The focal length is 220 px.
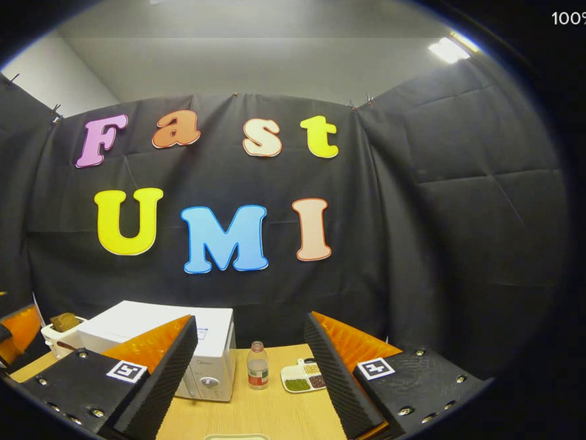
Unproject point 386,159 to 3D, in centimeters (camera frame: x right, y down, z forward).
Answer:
(45.9, -32.5, 92.2)

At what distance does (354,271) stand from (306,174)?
0.554 metres

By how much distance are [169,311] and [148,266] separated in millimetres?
285

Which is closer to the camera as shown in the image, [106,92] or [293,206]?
[293,206]

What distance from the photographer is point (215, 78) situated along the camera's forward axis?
169.0 centimetres

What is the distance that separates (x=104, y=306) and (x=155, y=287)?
30.3 cm

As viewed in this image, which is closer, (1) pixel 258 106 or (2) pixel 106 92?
(1) pixel 258 106

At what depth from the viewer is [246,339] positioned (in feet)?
2.501

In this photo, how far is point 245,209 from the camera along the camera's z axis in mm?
840

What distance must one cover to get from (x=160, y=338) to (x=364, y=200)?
1.014 meters

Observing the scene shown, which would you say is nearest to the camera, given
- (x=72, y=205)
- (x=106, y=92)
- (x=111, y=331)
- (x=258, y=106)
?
(x=111, y=331)

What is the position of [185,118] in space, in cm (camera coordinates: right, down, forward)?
(-46.6, -54.7, 78.7)

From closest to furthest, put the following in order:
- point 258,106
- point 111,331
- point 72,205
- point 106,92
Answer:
point 111,331, point 72,205, point 258,106, point 106,92

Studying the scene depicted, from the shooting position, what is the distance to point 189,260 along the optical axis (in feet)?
2.434

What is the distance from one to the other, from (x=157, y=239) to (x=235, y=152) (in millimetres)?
525

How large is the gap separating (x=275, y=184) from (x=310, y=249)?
0.352 metres

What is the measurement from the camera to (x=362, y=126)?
1.058m

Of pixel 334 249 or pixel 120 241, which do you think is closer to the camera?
pixel 120 241

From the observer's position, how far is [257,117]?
911 mm

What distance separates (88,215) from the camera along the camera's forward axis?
1.919ft

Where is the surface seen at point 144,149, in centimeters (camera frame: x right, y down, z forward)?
(-61.8, -36.3, 70.8)

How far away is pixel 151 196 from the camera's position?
0.705 m

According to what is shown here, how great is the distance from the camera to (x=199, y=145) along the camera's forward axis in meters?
0.802
